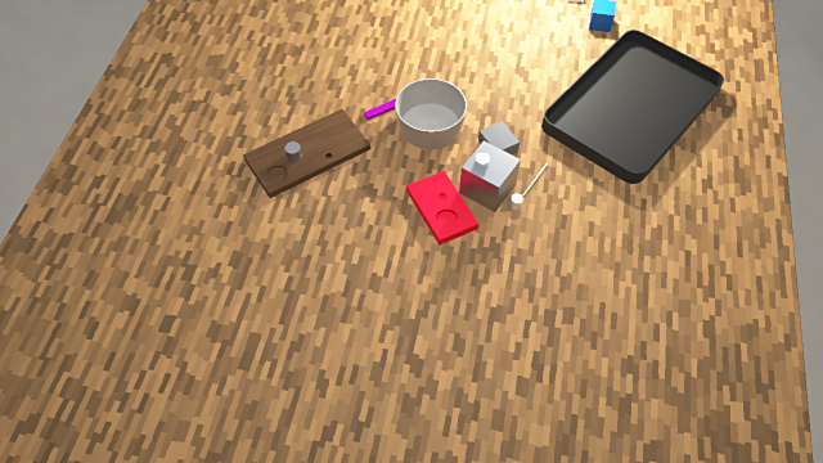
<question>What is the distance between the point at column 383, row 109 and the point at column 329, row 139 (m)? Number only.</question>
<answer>0.113</answer>
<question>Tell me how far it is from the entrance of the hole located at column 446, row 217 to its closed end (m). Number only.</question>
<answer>0.007</answer>
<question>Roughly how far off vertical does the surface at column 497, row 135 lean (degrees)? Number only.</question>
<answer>90</answer>
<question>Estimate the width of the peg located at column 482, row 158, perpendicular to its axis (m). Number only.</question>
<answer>0.022</answer>
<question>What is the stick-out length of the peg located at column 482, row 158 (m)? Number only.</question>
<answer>0.009</answer>
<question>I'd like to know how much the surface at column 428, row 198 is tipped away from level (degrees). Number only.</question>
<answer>0</answer>
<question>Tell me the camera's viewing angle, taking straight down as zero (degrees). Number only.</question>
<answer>33</answer>
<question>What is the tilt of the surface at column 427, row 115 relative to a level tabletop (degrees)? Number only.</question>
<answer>0</answer>
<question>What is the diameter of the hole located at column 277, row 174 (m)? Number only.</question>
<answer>0.034</answer>
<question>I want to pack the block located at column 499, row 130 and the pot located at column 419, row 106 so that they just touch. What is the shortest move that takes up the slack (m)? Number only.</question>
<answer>0.029</answer>
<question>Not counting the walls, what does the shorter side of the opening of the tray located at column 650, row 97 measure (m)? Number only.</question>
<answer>0.191</answer>
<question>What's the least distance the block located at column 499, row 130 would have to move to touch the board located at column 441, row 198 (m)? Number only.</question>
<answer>0.088</answer>
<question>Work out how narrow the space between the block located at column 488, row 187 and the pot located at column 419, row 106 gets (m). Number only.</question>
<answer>0.060</answer>
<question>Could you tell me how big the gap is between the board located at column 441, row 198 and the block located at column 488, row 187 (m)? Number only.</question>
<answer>0.006</answer>
